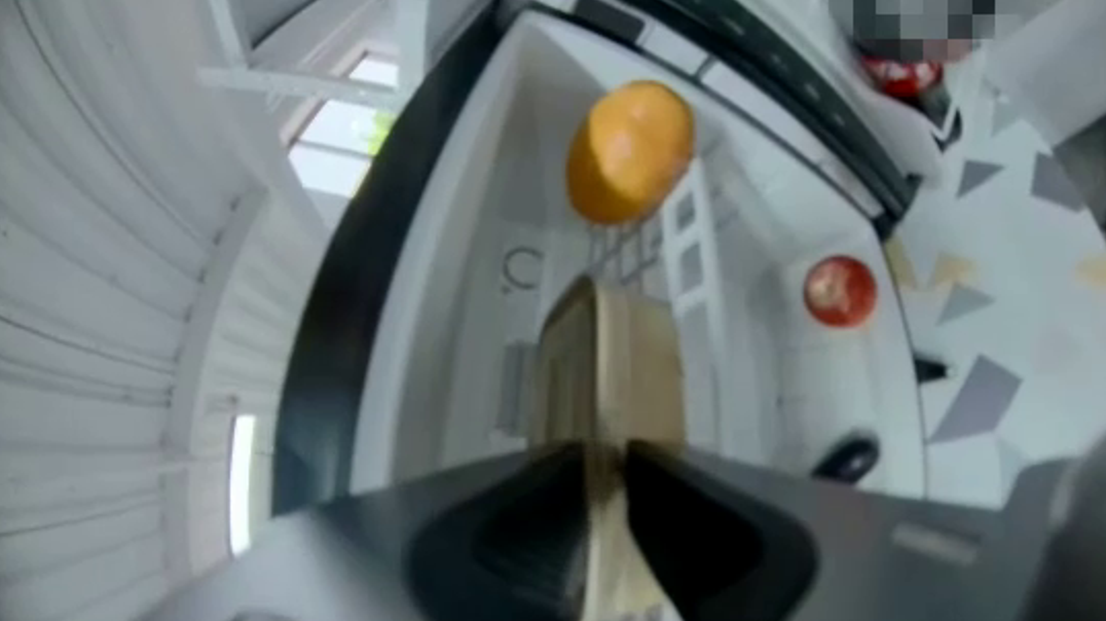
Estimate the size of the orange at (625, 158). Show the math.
True span ≈ 8.1 cm
Edge pixels: (590, 218), (667, 89)
Apparent span = √((667 - 590)² + (218 - 89)²) = 150 px
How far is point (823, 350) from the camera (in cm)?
33.0
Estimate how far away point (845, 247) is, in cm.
32.1
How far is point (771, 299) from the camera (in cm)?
41.1
